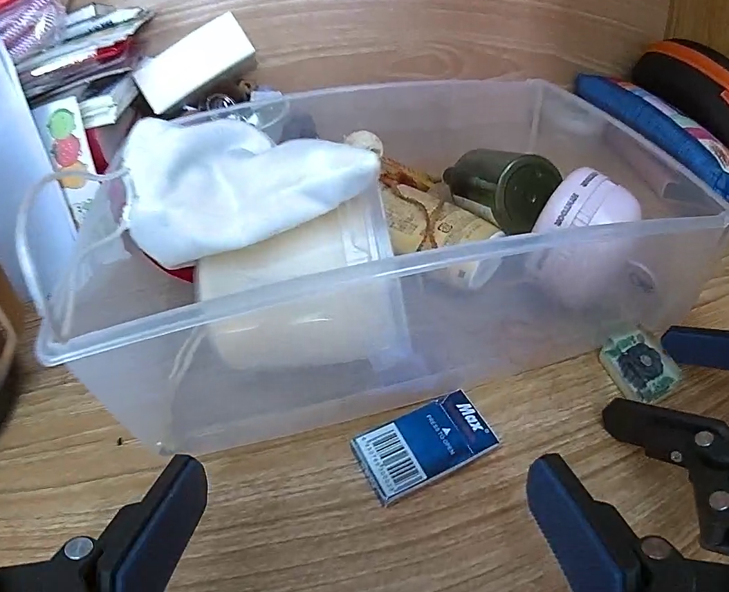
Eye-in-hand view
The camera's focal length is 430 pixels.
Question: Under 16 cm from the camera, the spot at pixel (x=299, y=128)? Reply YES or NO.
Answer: NO

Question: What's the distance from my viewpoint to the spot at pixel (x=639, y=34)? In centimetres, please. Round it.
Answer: Depth: 32 cm.

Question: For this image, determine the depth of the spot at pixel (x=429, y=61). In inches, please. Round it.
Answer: That's 13 in.

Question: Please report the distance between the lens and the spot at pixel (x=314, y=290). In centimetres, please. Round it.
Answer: The spot at pixel (x=314, y=290) sits about 10 cm away.

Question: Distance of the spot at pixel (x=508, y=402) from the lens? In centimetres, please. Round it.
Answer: That's 16 cm.

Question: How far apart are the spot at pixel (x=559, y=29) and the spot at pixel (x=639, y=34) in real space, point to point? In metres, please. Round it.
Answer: Roughly 0.11 m in a straight line.

